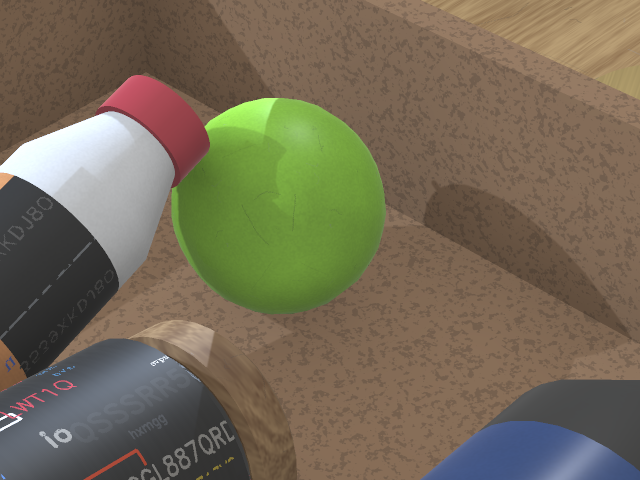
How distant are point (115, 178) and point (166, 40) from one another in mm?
159

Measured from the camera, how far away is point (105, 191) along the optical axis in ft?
1.231

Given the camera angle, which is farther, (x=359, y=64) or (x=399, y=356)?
(x=359, y=64)

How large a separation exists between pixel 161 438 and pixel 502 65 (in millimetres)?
165

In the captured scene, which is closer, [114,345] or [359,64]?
[114,345]

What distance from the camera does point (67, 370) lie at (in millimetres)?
331

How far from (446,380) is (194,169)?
9.5cm

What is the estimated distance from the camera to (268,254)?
16.07 inches

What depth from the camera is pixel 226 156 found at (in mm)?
411

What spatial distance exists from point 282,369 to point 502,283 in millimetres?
78

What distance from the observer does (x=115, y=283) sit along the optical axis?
1.258 ft

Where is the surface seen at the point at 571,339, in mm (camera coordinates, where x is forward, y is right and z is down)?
(442, 75, 30)

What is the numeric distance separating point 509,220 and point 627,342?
0.051 m

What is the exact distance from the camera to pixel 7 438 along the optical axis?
30.5cm

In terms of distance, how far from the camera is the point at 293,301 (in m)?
0.421

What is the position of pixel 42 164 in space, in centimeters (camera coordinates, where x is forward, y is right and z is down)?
(37.6, -7.1, -1.9)

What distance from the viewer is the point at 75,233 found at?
370mm

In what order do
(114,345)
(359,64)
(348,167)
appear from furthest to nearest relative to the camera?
(359,64) > (348,167) > (114,345)

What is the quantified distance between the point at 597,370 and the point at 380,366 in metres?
0.063

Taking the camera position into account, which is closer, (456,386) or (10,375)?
(10,375)

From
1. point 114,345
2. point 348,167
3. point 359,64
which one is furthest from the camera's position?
point 359,64

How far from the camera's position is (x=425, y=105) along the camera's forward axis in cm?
45.4

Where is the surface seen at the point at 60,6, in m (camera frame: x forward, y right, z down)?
(0.497, -0.087, -0.078)
